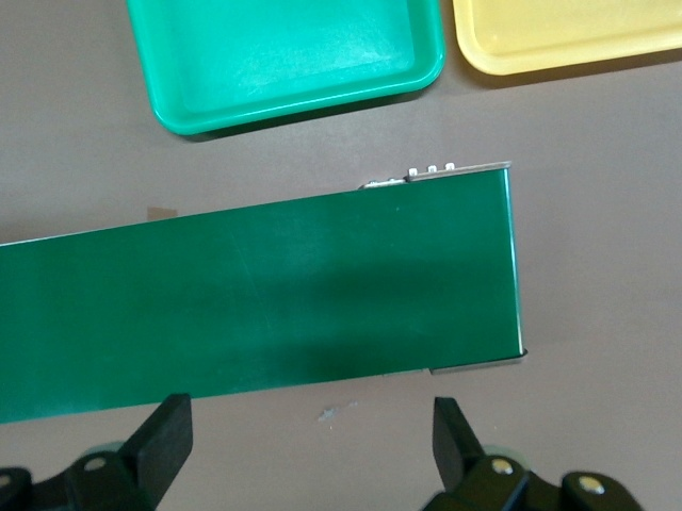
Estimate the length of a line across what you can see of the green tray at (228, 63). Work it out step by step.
Physical span ≈ 25.3 cm
Opposite edges: (142, 67), (441, 67)
Apparent span = 441 − 142 = 299 px
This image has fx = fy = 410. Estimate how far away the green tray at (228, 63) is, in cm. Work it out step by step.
Depth = focal length × physical span / apparent span = 410 × 25.3 / 299 = 34.7 cm
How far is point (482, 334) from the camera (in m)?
0.328
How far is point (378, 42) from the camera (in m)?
0.360
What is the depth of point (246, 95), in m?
0.370
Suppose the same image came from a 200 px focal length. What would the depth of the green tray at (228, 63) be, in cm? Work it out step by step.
Depth = focal length × physical span / apparent span = 200 × 25.3 / 299 = 16.9 cm
